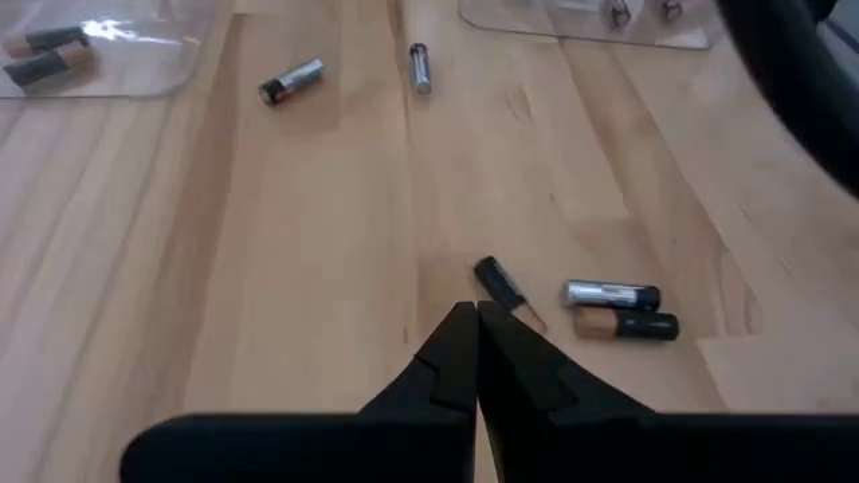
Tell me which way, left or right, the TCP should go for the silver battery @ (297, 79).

Hmm, left.

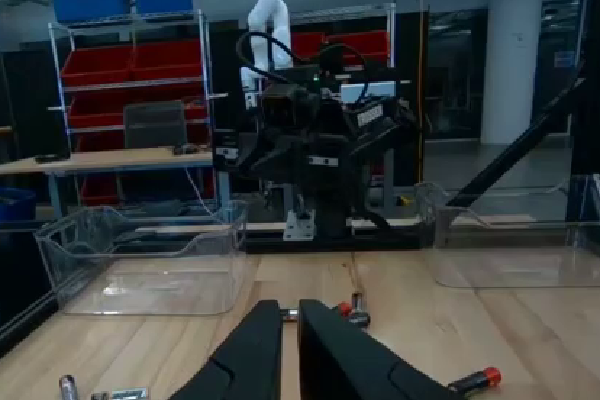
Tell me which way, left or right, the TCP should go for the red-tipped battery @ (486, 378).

Hmm, right.

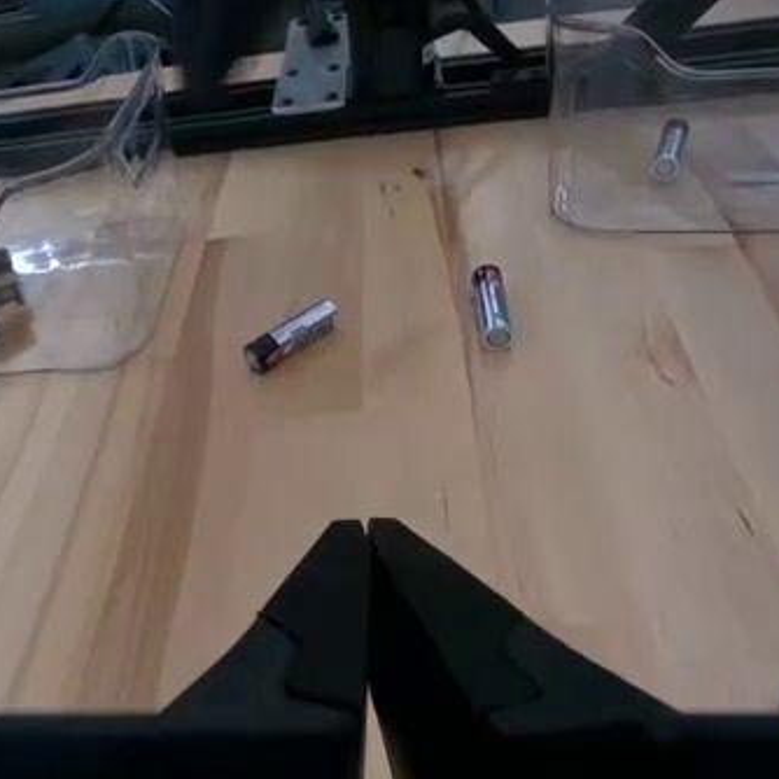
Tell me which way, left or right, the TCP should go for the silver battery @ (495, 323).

Hmm, right.

